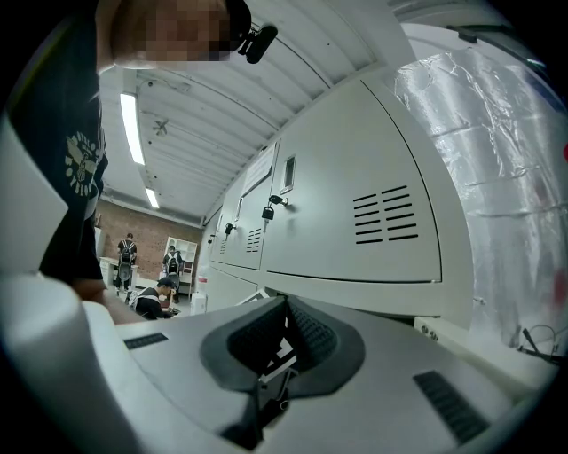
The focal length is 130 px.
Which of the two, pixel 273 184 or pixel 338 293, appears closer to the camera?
pixel 338 293

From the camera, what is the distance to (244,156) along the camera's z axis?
69.80 inches

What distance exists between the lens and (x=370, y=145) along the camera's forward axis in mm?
155

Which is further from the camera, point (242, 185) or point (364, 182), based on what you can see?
point (242, 185)

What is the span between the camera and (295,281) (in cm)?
19.8

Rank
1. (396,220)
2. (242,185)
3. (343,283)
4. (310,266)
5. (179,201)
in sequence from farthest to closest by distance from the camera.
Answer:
1. (179,201)
2. (242,185)
3. (310,266)
4. (343,283)
5. (396,220)

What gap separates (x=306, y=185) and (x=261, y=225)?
151 mm

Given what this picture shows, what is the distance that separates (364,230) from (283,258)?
0.141 meters

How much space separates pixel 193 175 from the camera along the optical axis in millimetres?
2140

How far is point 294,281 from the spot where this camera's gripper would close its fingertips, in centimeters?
10.0

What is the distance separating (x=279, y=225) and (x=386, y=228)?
19.1 centimetres

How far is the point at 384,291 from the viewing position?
10.7 cm

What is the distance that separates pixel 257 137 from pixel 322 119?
5.139 feet

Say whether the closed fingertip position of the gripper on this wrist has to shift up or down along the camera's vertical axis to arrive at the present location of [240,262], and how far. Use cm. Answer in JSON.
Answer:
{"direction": "down", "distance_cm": 4.2}

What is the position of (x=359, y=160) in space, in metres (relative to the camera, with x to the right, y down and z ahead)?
(0.106, -0.099, 0.164)

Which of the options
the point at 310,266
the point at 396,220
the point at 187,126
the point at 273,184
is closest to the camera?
the point at 396,220

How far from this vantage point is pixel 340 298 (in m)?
0.140

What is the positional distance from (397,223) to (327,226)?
87 mm

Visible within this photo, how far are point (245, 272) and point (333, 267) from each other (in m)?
0.244

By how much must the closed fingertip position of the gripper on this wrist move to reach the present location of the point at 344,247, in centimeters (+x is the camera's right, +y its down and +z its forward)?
(7.9, -3.1, 4.8)

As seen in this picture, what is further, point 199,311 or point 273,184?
point 199,311

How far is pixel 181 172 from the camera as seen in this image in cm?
203.9

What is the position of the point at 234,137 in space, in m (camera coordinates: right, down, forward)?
(-0.651, -1.174, 1.462)

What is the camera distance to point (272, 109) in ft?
3.662

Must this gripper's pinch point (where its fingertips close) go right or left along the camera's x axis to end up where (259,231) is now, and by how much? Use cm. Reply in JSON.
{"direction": "left", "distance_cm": 5.7}

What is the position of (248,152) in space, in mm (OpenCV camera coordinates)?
(-531, -1084, 1712)

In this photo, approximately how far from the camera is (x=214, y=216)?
3.678m
